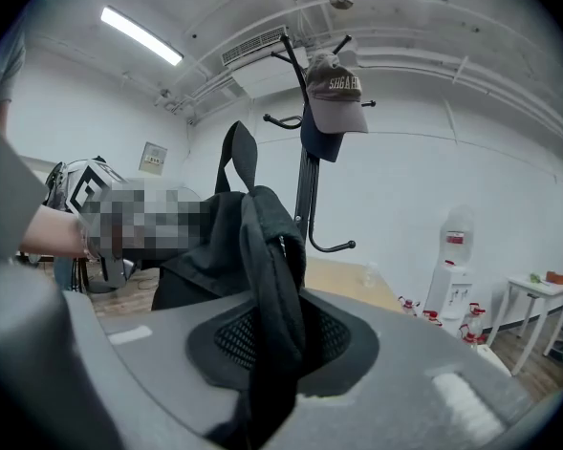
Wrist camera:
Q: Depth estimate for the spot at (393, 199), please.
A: 1.134 metres
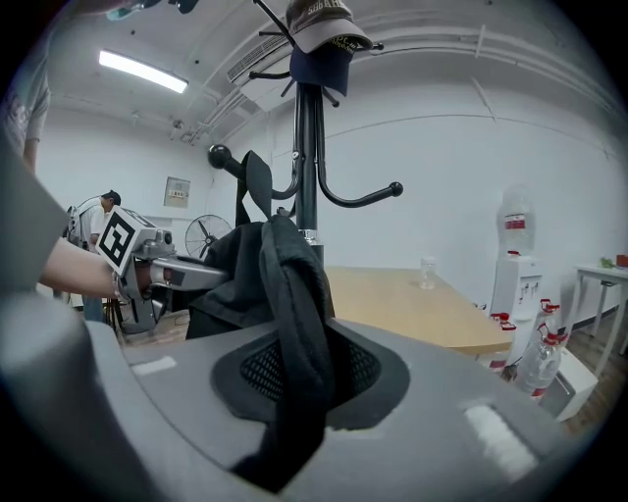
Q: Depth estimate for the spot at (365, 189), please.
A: 1.234 metres
